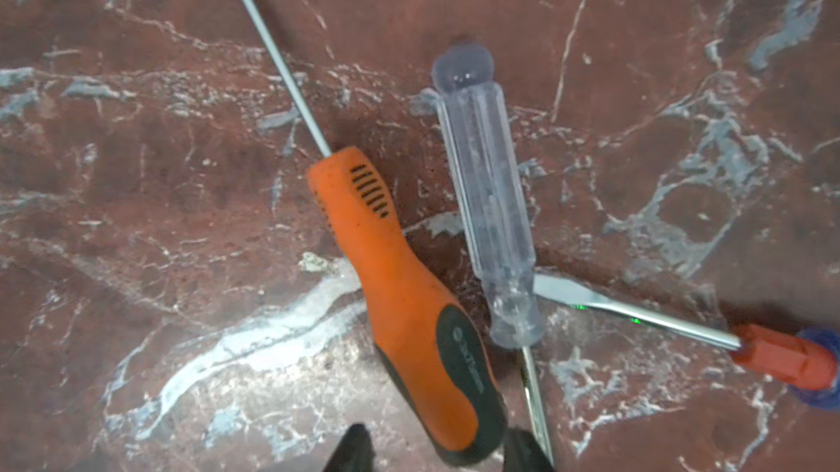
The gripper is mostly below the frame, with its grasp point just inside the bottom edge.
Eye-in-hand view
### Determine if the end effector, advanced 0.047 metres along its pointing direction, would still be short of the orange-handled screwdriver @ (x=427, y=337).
no

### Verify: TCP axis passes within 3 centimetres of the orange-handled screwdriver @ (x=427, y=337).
yes

